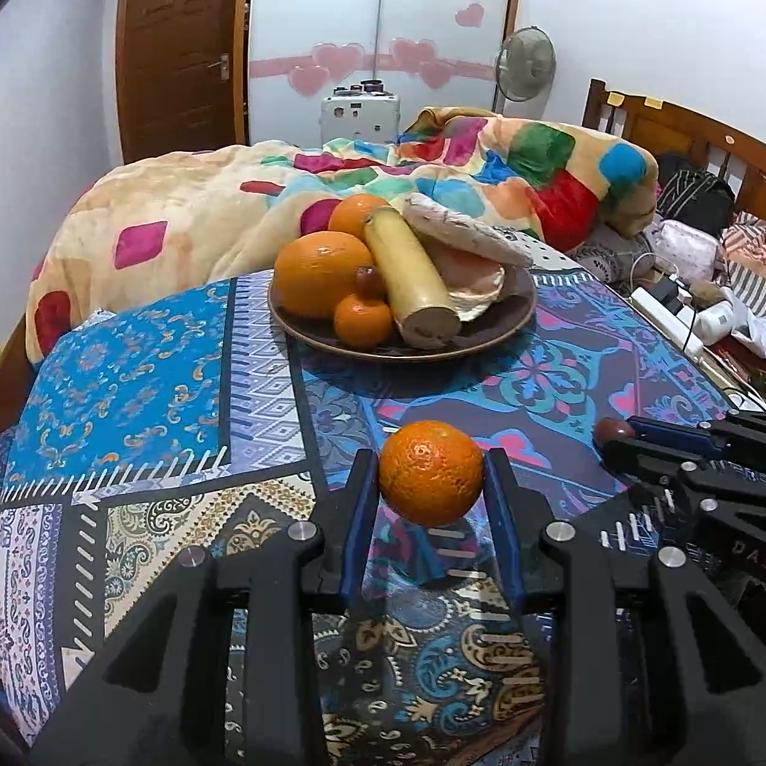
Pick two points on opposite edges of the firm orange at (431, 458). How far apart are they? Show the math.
True span ≈ 3.4 cm
Endpoints: (431, 420), (431, 528)
Span in the image = 528 - 420 = 108 px
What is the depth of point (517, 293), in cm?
26.9
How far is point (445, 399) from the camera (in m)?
0.206
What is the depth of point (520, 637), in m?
0.111
